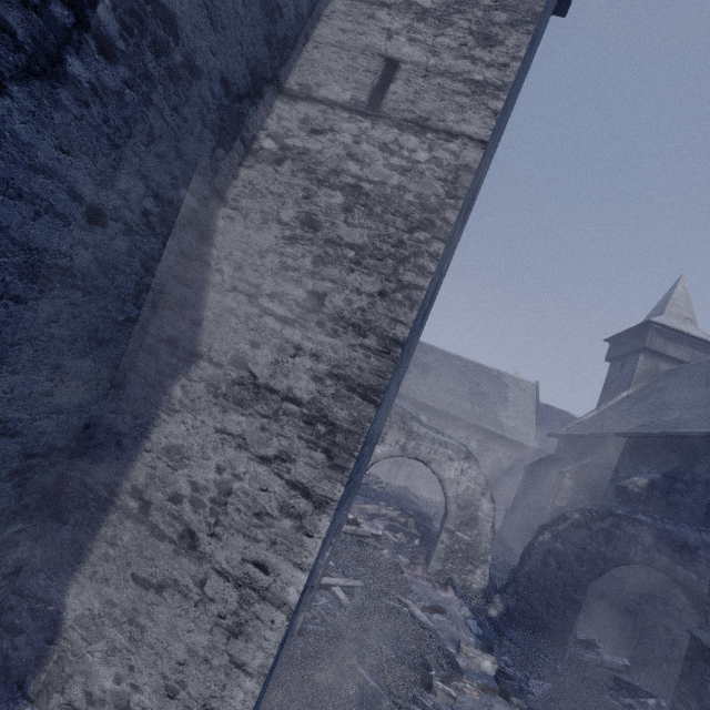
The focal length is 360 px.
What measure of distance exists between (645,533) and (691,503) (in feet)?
10.7

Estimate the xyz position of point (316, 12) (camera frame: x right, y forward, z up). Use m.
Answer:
(-0.47, 4.36, 4.21)

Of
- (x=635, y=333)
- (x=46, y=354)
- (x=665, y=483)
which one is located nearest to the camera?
(x=46, y=354)

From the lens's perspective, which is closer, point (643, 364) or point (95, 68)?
point (95, 68)

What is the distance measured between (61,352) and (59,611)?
2368 mm

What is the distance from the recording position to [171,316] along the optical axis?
147 inches

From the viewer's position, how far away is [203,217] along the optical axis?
384 centimetres

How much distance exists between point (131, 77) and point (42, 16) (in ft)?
1.99

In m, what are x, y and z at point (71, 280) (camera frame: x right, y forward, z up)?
(-2.22, 2.78, 0.59)

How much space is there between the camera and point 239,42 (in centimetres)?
345

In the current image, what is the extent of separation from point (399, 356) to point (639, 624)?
13.5m

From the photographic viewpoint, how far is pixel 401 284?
3.55 meters

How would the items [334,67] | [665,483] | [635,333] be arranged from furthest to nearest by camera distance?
[635,333] → [665,483] → [334,67]

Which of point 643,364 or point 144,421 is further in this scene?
point 643,364

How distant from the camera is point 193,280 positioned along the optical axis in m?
3.81

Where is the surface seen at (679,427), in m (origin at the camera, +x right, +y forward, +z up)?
(11.05, 12.09, -2.48)

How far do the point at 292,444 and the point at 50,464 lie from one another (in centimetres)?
216

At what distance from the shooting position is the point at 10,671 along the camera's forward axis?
10.3 feet

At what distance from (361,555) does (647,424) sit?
507 inches

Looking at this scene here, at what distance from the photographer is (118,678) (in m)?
3.03

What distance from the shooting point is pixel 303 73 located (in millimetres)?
4281

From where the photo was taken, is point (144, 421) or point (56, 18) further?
point (144, 421)

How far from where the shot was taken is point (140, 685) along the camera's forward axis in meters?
3.00
